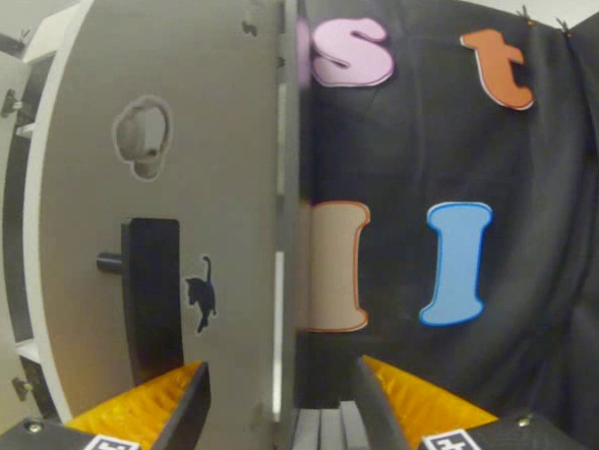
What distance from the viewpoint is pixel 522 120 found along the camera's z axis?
1.987 feet

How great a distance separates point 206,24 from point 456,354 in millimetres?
822

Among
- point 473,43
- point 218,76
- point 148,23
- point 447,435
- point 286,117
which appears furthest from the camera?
point 473,43

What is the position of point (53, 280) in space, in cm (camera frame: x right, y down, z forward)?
(-8.7, 2.2, 9.1)

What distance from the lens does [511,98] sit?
60.5 centimetres

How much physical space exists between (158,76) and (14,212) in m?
0.510

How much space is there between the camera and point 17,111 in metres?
0.377

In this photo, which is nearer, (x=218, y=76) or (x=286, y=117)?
(x=218, y=76)

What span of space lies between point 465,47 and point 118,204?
2.762 ft

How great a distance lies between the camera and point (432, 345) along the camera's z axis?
66.1 centimetres

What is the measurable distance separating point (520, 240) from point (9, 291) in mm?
1044

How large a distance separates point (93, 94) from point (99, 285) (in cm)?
9.1

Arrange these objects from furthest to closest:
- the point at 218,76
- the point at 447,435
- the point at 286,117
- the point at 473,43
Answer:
1. the point at 473,43
2. the point at 286,117
3. the point at 218,76
4. the point at 447,435

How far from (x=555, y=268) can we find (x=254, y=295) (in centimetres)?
74.1

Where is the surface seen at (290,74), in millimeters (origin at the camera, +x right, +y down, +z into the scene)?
(-8, -189, 327)

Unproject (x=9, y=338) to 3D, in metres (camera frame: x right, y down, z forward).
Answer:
(-0.507, 0.228, 0.368)

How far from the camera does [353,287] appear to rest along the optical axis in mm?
664

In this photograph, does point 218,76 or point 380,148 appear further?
point 380,148

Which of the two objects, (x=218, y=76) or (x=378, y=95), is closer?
(x=218, y=76)

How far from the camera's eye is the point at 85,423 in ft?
0.226

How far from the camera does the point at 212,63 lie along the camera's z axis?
201mm

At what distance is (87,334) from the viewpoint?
0.337 ft

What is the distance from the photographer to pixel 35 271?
0.085m
